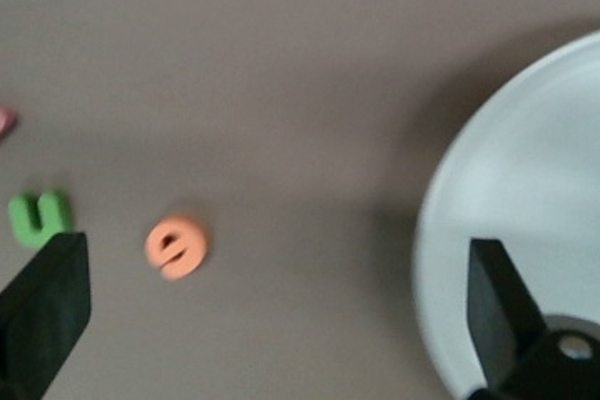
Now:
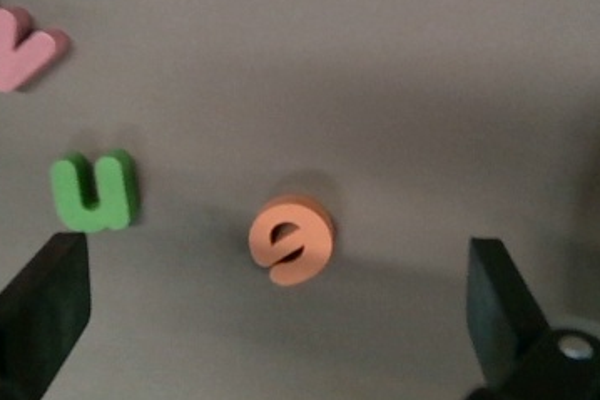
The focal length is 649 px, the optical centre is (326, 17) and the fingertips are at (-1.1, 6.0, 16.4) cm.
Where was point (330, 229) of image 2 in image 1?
[203, 237]
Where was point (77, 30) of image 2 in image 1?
[21, 108]
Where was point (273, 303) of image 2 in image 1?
[167, 291]
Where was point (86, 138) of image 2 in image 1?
[32, 181]
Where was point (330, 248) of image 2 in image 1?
[203, 250]
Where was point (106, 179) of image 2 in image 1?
[46, 210]
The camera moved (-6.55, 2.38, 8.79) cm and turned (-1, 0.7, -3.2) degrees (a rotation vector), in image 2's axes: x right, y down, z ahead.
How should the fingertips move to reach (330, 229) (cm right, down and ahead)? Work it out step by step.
Same point in image 1: (203, 237)
Lens distortion: small
Corrected for the turn = (203, 237) rotated by (1, -0.7, 3.2) degrees = (184, 218)
Parallax in x = 184 − 330 = -146 px
Pixels from centre = 184 − 326 = -142 px
Depth = (focal length × move right − pixels from centre × move ahead) ÷ parallax = (649 × (-6.55) − (-142) × 8.79) ÷ (-146) = (-4250.95 − (-1248.18)) ÷ (-146) = -3002.77 ÷ (-146) = 20.6 cm
Right of the camera = (x − centre x) × depth ÷ focal length = (330 − 326) × 20.6 ÷ 649 = 0.1 cm
Down from the camera = (y − centre y) × depth ÷ focal length = (229 − 17) × 20.6 ÷ 649 = 6.7 cm
Offset = (right, down, depth) − fingertips = (0.1, 6.7, 20.6) − (-1.1, 6.0, 16.4) = (1.2, 0.7, 4.2) cm
Would the fingertips close on that exact spot? no
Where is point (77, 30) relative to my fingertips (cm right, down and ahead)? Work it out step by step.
Same point in image 1: (21, 108)
Lens distortion: small
Corrected for the turn = (21, 108) rotated by (1, -0.7, 3.2) degrees = (8, 80)
Parallax in x = 8 − 77 = -69 px
Pixels from centre = 8 − 326 = -318 px
Depth = (focal length × move right − pixels from centre × move ahead) ÷ parallax = (649 × (-6.55) − (-318) × 8.79) ÷ (-69) = (-4250.95 − (-2795.22)) ÷ (-69) = -1455.73 ÷ (-69) = 21.1 cm
Right of the camera = (x − centre x) × depth ÷ focal length = (77 − 326) × 21.1 ÷ 649 = -8.1 cm
Down from the camera = (y − centre y) × depth ÷ focal length = (30 − 17) × 21.1 ÷ 649 = 0.4 cm
Offset = (right, down, depth) − fingertips = (-8.1, 0.4, 21.1) − (-1.1, 6.0, 16.4) = (-7.0, -5.6, 4.7) cm
Would the fingertips close on that exact spot? no
